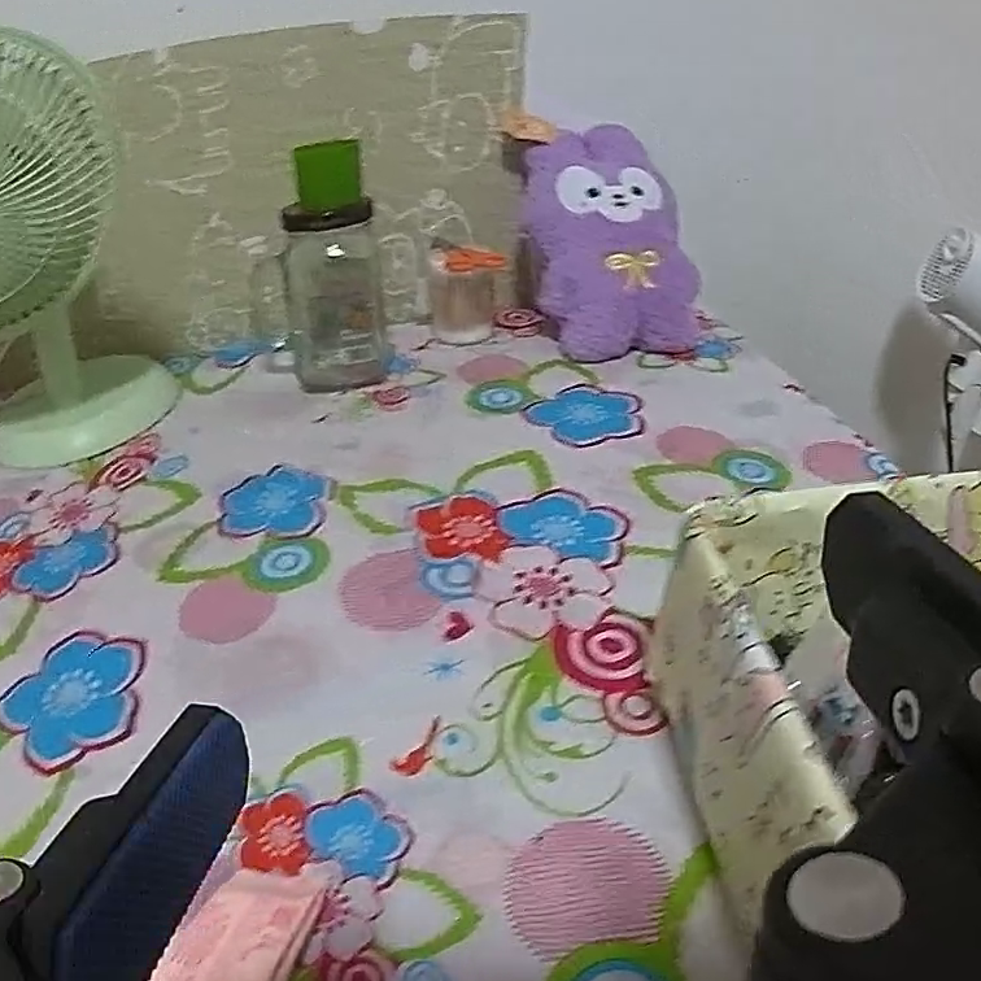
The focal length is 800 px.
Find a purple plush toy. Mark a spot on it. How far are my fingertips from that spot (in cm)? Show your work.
Where the fingertips would meet: at (571, 694), depth ≈ 13.1 cm
Purple plush toy: at (597, 213), depth ≈ 63.3 cm
Forward = object depth - fingertip depth = 63.3 - 13.1 = 50.2 cm
Right of the fingertips ≈ 2.1 cm
Down from the fingertips ≈ -26.0 cm
Distance = √(forward² + right² + down²) = √(50.2² + 2.1² + (-26.0)²) = 56.6 cm
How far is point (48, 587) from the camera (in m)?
0.390
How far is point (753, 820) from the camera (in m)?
0.213
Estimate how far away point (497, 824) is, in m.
0.279
